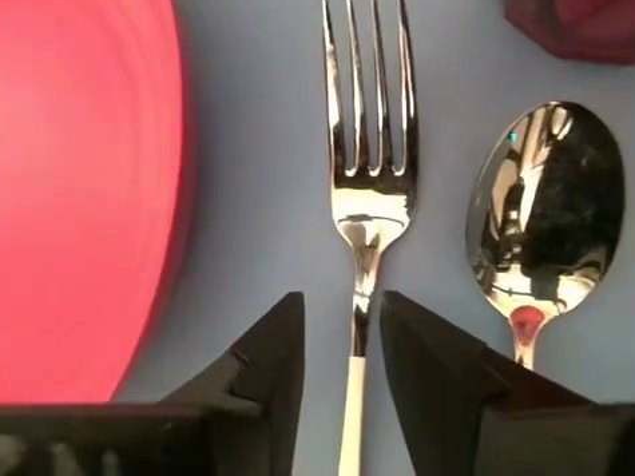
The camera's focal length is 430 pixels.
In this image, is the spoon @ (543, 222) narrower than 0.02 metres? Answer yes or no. no
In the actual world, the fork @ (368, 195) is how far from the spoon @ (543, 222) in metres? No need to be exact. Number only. 0.04
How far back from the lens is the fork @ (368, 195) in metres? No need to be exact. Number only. 0.12
